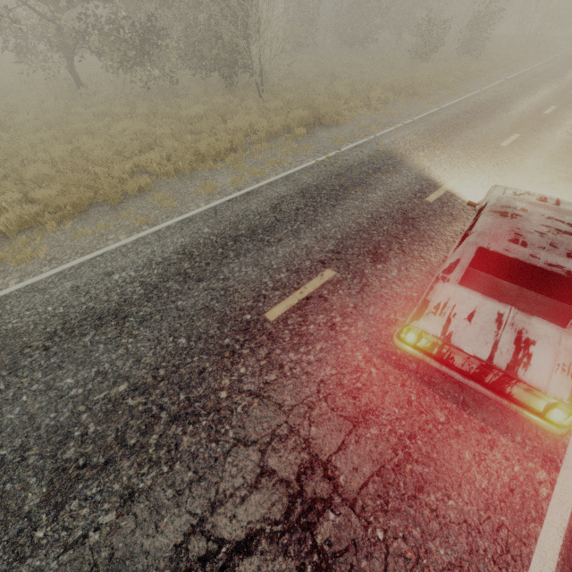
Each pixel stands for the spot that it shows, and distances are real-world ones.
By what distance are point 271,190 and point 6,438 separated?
21.0ft

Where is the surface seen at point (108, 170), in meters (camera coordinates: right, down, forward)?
(-4.95, -3.23, 7.98)

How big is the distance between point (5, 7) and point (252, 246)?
1349 cm

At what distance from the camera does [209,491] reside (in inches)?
109

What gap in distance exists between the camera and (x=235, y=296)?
459 centimetres

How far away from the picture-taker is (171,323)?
4223 mm

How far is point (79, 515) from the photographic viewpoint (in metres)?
2.65

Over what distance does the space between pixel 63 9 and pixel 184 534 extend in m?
20.2

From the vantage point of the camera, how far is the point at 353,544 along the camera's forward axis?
8.32 feet

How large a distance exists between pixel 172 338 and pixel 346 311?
2.57m

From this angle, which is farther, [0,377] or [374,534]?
[0,377]

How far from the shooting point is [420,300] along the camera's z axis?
3.46 meters

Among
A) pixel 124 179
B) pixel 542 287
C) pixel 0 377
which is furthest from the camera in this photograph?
pixel 124 179

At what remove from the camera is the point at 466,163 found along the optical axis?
8180 millimetres

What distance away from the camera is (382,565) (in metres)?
2.45

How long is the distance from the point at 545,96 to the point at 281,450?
63.4ft

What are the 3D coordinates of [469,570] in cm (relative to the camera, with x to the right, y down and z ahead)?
(157, 244, 245)

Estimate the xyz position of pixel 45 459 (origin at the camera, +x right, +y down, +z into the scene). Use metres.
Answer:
(-2.50, 1.80, 2.97)

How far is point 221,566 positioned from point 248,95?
15825 millimetres

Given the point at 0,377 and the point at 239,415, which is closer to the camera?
the point at 239,415

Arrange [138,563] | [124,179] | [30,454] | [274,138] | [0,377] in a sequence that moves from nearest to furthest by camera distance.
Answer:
[138,563], [30,454], [0,377], [124,179], [274,138]

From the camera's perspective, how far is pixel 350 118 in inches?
481

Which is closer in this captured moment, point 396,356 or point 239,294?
point 396,356
